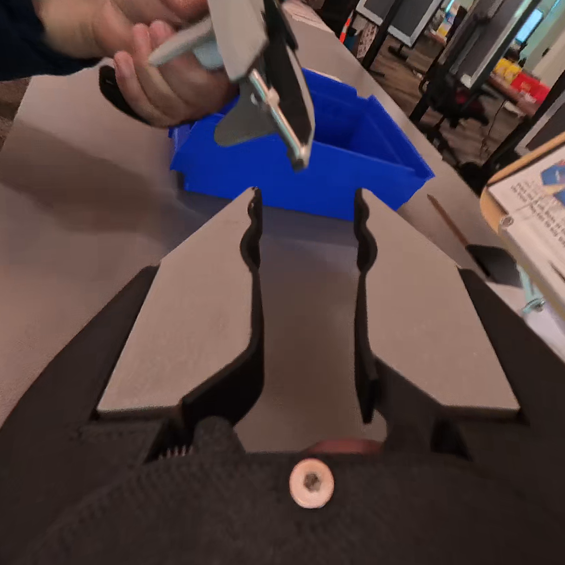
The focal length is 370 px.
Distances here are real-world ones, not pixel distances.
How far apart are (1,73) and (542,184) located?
1.637 ft

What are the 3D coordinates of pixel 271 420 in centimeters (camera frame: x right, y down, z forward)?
(-0.5, 9.1, 28.1)

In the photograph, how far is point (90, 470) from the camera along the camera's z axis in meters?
0.06

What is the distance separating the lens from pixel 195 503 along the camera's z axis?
54 millimetres

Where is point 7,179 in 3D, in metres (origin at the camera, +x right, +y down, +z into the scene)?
(-0.225, -0.090, 0.317)

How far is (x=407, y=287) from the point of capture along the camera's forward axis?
0.285 feet

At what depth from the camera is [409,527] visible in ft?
0.16

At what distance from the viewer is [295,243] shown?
1.341 ft

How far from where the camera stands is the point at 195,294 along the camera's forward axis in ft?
0.29

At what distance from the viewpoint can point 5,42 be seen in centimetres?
23.7

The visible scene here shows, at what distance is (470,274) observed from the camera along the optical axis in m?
0.09

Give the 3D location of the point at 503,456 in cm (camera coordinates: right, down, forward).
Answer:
(3.4, 2.5, 5.9)

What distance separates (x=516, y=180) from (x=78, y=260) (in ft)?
1.45

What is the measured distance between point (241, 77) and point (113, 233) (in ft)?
0.78

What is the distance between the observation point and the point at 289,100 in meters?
0.18
